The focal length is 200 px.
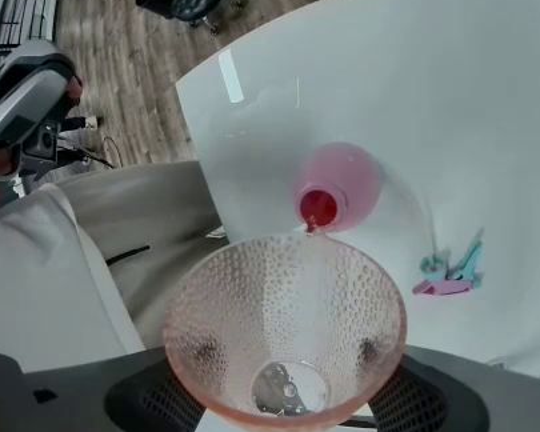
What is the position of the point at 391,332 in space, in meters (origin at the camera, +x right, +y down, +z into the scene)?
(0.041, 0.039, 0.054)

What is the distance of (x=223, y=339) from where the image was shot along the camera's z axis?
0.09 meters

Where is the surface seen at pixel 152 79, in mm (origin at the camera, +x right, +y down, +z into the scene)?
(-845, -992, 1247)

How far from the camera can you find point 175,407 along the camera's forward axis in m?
0.05

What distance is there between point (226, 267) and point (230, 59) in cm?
28.7

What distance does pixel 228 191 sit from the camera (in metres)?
0.30

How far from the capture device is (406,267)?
0.741ft

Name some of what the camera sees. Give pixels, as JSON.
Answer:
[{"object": "round pink container", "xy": [343, 184]}, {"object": "dimpled pinkish clear plastic cup", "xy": [283, 304]}]

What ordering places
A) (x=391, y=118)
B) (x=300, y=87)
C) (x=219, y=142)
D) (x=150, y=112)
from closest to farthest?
1. (x=391, y=118)
2. (x=300, y=87)
3. (x=219, y=142)
4. (x=150, y=112)

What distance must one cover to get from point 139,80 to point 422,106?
1.86 m

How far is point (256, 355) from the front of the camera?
0.314 feet

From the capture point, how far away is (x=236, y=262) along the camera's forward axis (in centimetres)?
9.3

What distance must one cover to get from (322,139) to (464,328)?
1.170 feet

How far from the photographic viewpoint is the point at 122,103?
4.713 feet

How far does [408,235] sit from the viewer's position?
216 millimetres

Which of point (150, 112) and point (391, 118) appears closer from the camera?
point (391, 118)

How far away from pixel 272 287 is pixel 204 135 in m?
0.27

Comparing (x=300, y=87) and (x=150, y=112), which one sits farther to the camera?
(x=150, y=112)
